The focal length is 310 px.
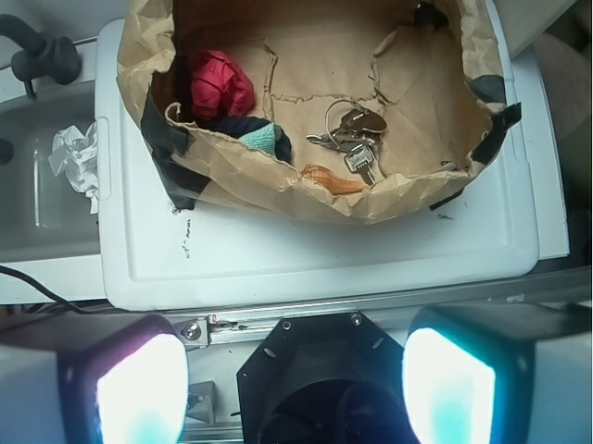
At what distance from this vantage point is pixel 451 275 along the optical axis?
0.276 m

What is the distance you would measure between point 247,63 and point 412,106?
0.165 m

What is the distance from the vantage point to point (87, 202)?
337mm

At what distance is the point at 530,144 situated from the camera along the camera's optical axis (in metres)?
0.282

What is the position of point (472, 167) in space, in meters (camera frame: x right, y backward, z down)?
(0.104, -0.163, -0.032)

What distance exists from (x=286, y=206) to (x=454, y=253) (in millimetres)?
192

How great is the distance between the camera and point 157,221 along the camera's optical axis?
0.955 ft

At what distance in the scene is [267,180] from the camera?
0.529 ft

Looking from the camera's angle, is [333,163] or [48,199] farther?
[48,199]

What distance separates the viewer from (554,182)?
279 millimetres

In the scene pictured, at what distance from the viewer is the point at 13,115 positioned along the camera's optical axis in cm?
32.4

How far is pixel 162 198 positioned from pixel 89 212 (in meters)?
0.113

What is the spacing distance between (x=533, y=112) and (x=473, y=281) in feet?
0.598

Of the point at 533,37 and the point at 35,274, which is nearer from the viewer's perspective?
the point at 533,37

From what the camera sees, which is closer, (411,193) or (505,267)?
(411,193)

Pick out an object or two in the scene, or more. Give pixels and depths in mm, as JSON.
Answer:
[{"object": "keys", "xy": [354, 135], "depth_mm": 285}, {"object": "shell", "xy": [331, 177], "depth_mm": 272}]

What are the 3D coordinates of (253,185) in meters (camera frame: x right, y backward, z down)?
(-0.016, -0.167, -0.022)

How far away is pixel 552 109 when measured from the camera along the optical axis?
28.7 centimetres
